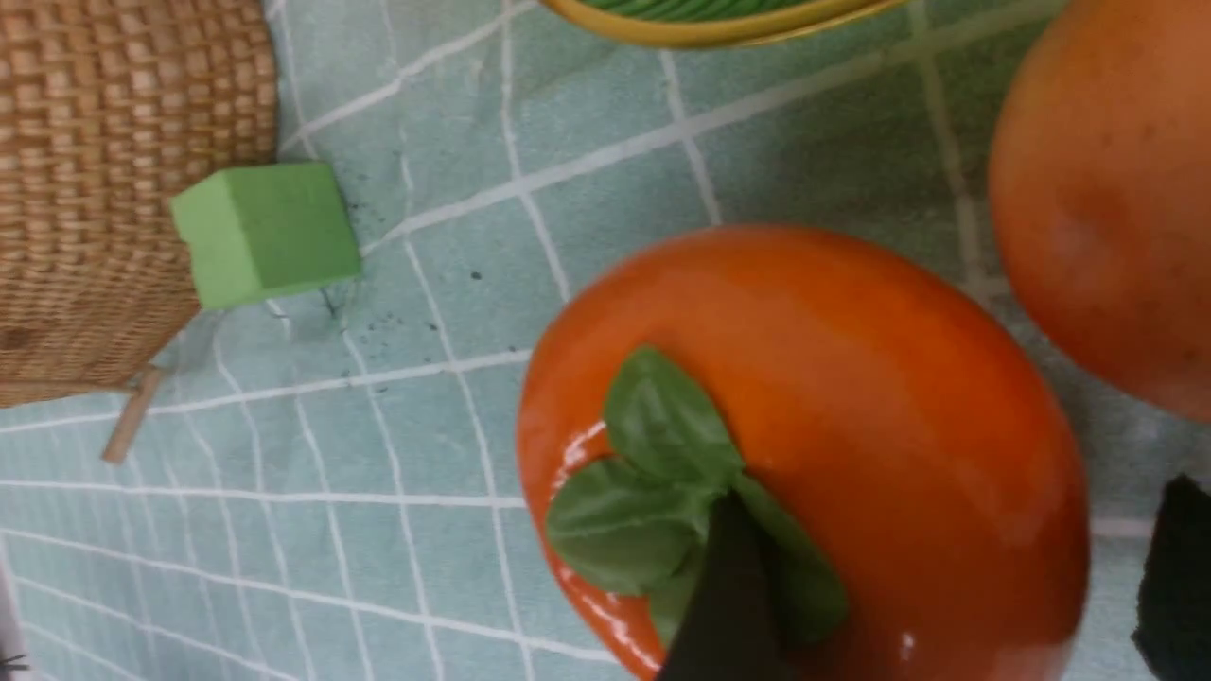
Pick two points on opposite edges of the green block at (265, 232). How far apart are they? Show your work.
Real size ≈ 3.7 cm
Opposite edges: (245, 168), (285, 294)
Size in the image = √((285 − 245)² + (294 − 168)²) = 132 px
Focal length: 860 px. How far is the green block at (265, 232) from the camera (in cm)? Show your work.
Depth = focal length × real size / size in the image = 860 × 3.7 / 132 = 24.1 cm
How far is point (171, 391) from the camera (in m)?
0.398
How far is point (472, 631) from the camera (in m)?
0.269
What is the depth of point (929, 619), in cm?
9.2
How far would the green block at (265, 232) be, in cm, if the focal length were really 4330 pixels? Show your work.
Depth = focal length × real size / size in the image = 4330 × 3.7 / 132 = 121.4 cm
